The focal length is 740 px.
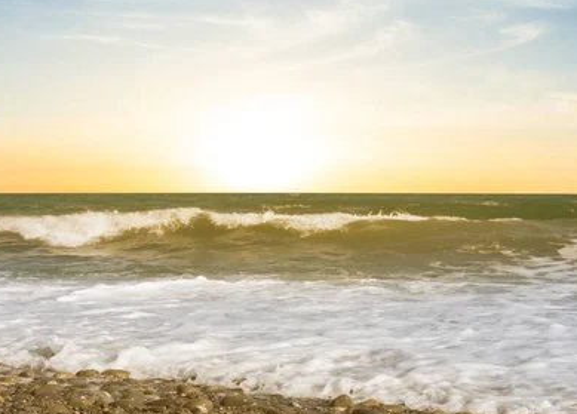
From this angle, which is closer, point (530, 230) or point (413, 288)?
point (413, 288)

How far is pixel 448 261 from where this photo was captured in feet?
54.4

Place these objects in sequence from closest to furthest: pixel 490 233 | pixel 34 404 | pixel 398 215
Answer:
pixel 34 404, pixel 490 233, pixel 398 215

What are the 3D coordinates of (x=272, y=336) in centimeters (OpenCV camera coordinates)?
(-17, 137, 784)

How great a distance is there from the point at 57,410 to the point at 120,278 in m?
8.44

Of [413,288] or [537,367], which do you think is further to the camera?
[413,288]

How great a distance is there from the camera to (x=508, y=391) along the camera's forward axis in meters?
5.91

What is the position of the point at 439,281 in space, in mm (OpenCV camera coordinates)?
(2638, 1298, 13026)

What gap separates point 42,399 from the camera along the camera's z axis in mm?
5286

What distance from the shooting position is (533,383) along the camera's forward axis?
614 centimetres

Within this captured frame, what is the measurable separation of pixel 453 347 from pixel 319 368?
163 centimetres

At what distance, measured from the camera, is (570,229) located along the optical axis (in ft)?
80.7

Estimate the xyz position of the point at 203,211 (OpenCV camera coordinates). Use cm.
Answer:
(-315, 17, 2741)

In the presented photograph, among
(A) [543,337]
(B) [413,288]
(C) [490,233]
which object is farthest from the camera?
(C) [490,233]

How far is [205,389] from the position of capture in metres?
5.82

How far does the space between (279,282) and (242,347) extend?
5452 millimetres

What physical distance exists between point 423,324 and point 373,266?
695 cm

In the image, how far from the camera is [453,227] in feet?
80.1

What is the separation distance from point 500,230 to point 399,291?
42.1 ft

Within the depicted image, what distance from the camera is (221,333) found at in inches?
314

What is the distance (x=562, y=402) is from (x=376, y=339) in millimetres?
2432

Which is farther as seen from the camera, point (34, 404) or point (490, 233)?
point (490, 233)

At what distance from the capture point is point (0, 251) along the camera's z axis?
18649 millimetres
